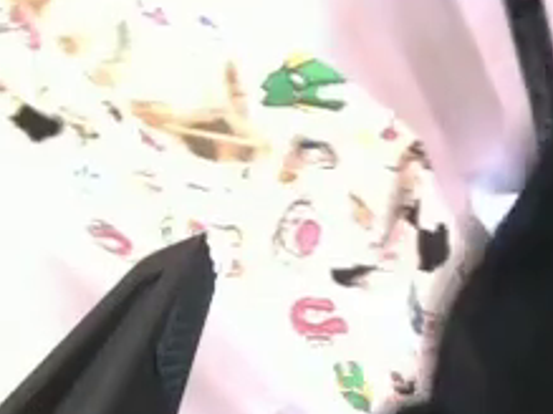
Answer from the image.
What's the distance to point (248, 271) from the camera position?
66 centimeters

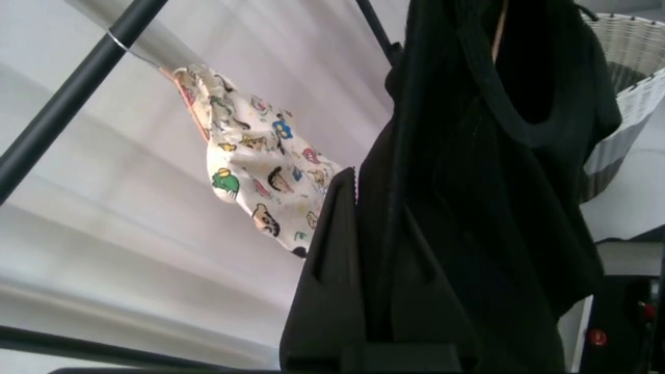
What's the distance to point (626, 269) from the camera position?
71 centimeters

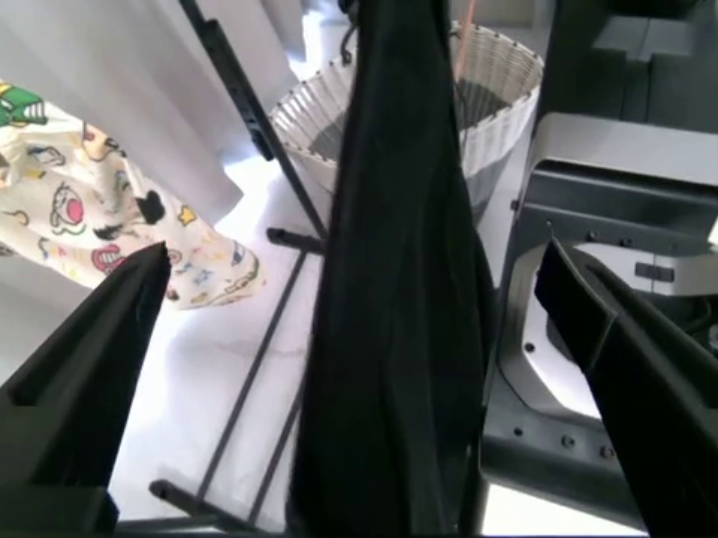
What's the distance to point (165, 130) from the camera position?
118 centimeters

